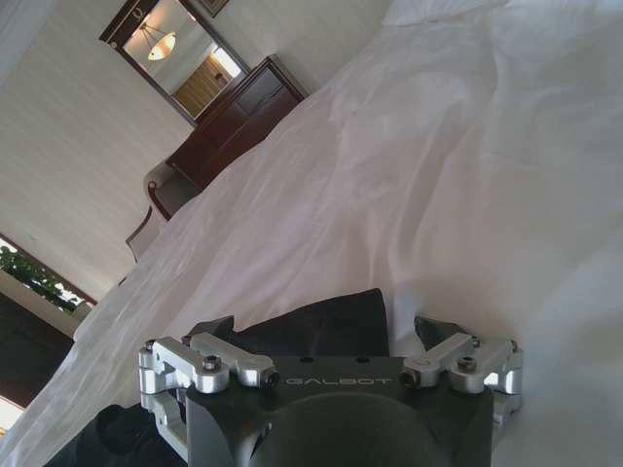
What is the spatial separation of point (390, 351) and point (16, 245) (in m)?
4.874

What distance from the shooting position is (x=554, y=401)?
4.72 inches

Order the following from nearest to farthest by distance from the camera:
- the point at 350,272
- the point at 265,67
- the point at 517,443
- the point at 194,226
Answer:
1. the point at 517,443
2. the point at 350,272
3. the point at 194,226
4. the point at 265,67

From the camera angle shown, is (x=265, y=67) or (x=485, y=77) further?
(x=265, y=67)

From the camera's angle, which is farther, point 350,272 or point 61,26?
point 61,26

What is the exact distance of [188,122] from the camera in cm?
333.3

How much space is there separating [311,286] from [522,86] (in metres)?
0.219

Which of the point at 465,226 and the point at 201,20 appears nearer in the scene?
the point at 465,226

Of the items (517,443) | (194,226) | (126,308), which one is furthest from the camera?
(194,226)

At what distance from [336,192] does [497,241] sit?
28.3 cm

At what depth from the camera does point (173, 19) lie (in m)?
2.982

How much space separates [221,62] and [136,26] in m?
0.695

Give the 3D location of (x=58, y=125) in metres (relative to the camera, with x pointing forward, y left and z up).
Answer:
(3.396, 2.234, 1.006)

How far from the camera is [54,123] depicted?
133.55 inches

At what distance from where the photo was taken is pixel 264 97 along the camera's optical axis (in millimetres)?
2832

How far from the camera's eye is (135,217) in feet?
12.478

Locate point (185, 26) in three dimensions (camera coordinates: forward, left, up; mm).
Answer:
(3009, 970, 1673)

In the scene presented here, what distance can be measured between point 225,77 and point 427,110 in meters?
3.128

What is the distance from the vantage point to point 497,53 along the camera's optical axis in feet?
1.288

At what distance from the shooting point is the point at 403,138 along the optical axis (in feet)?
1.353

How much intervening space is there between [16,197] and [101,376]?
4.102 m

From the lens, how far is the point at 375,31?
118.33 inches

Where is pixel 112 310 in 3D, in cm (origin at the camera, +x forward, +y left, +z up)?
(98.5, 50.6, -19.3)
